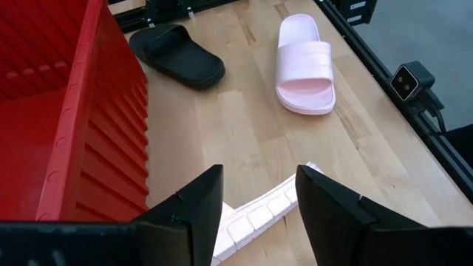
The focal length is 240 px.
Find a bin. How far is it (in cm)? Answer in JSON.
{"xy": [75, 94], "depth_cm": 23.0}
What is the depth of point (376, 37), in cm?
173.1
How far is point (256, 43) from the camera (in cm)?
53.4
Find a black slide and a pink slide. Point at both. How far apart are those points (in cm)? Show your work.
Black slide: at (163, 45), depth: about 50.9 cm
Pink slide: at (304, 72), depth: about 39.7 cm
Difference in the image plane: about 28.4 cm
Depth difference = 50.9 - 39.7 = 11.2 cm
Distance = sqrt(difference in the image plane^2 + depth difference^2) = sqrt(28.4^2 + 11.2^2) = 30.5 cm
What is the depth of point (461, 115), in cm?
130.5
